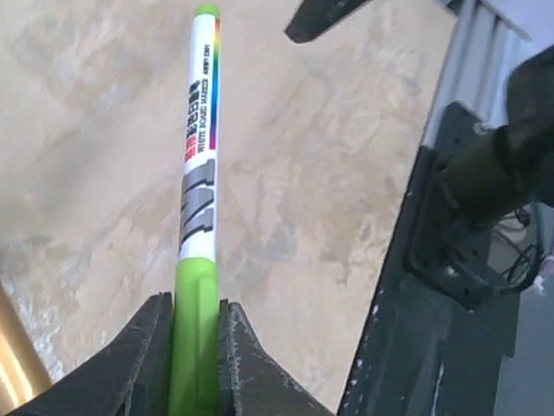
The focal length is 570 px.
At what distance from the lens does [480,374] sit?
420mm

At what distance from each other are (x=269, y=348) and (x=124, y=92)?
0.629ft

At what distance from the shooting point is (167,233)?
34.5 cm

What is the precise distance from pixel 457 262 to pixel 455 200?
56mm

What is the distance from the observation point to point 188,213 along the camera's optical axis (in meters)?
0.154

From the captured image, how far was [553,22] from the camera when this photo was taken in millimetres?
665

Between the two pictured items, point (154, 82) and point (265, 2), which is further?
point (265, 2)

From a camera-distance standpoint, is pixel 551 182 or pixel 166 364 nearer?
pixel 166 364

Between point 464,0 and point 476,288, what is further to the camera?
point 464,0

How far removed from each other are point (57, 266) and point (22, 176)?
5.7 centimetres

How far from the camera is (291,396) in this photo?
8.3 cm

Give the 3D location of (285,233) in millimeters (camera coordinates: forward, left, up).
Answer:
(393, -5, -18)

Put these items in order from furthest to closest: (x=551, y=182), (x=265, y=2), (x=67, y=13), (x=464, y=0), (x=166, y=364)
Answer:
(x=464, y=0)
(x=265, y=2)
(x=551, y=182)
(x=67, y=13)
(x=166, y=364)

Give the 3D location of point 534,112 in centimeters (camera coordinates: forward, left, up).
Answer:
(39.4, -17.1, 6.3)

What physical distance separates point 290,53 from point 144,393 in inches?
16.59

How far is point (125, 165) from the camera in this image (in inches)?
13.74

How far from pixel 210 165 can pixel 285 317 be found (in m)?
0.217

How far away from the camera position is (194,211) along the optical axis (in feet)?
0.507

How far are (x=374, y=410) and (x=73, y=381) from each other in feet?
1.025

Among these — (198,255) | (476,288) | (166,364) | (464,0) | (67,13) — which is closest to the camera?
(166,364)

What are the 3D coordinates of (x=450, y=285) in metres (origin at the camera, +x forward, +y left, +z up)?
(0.435, -0.129, -0.058)

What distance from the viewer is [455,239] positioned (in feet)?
1.481

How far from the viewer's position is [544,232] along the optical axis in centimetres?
53.3
